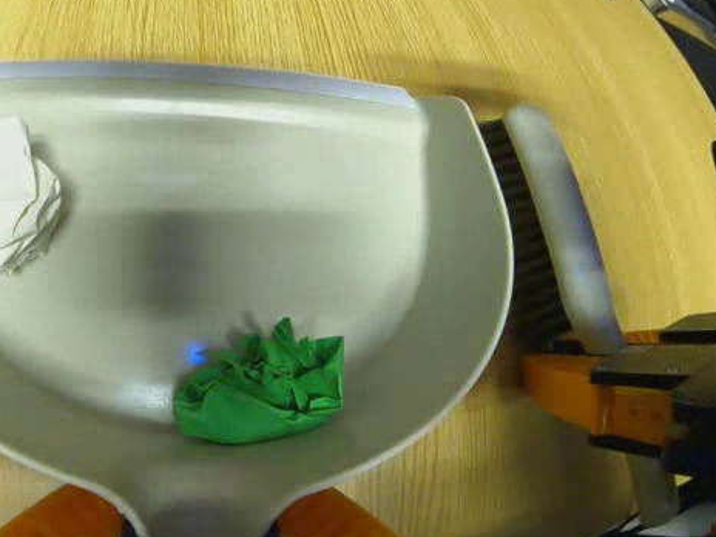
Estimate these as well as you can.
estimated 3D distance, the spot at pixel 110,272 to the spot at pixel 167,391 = 5 centimeters
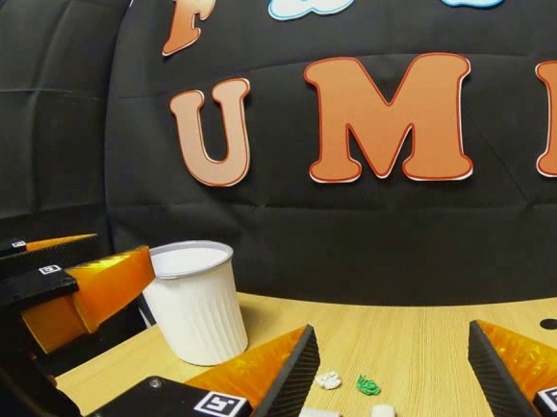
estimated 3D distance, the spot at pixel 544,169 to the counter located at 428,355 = 49 centimeters
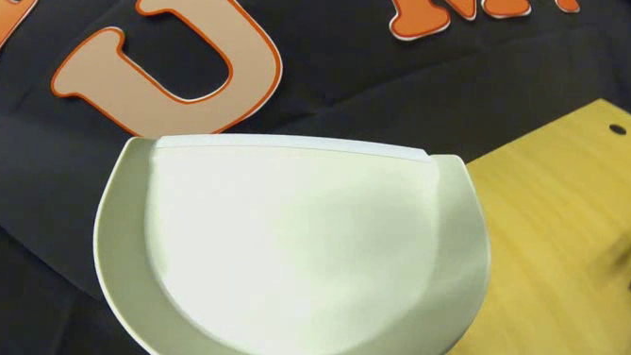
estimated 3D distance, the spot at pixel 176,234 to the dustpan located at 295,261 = 7 centimeters
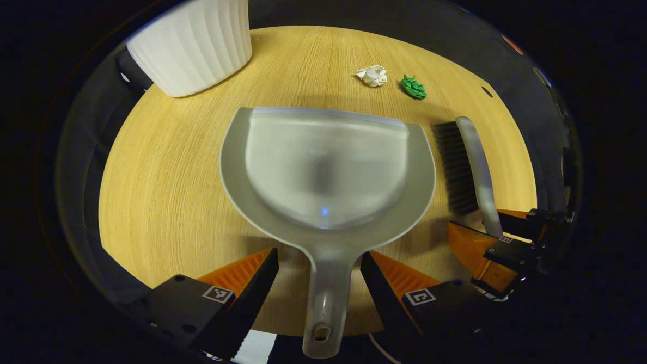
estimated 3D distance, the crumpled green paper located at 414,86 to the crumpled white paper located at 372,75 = 7 centimeters
